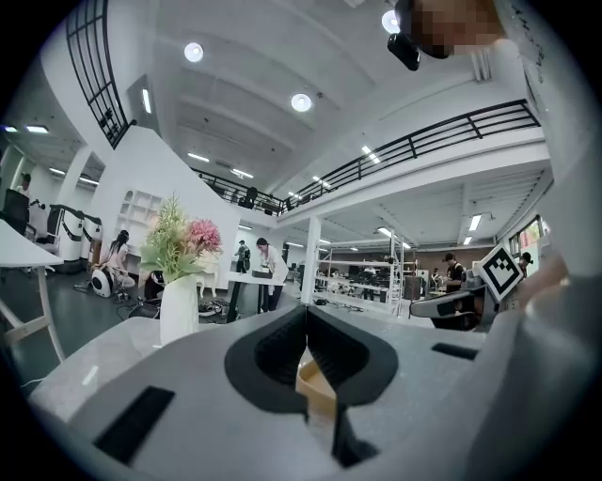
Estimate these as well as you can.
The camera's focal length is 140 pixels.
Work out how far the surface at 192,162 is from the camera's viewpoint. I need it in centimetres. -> 607.5 cm.
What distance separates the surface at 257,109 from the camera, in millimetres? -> 3799 mm.
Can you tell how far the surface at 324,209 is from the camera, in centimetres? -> 347.7 cm.
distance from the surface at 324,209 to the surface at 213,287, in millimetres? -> 3085 mm.
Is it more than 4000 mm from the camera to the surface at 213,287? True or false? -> False.
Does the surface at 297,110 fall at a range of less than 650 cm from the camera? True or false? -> True.
